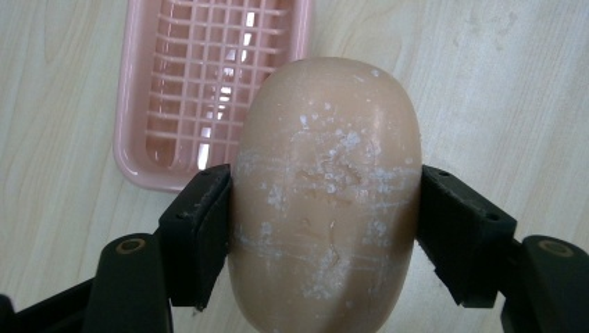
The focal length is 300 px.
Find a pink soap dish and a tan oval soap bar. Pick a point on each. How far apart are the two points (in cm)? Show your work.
Pink soap dish: at (204, 47), depth ≈ 15.6 cm
Tan oval soap bar: at (328, 169), depth ≈ 7.6 cm
Gap across the image ≈ 8.3 cm
Depth gap = 15.6 - 7.6 = 8.0 cm
Straight-line distance = sqrt(gap across the image^2 + depth gap^2) = sqrt(8.3^2 + 8.0^2) = 11.5 cm
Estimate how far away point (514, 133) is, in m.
0.17
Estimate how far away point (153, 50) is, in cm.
14.7
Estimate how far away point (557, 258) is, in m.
0.06
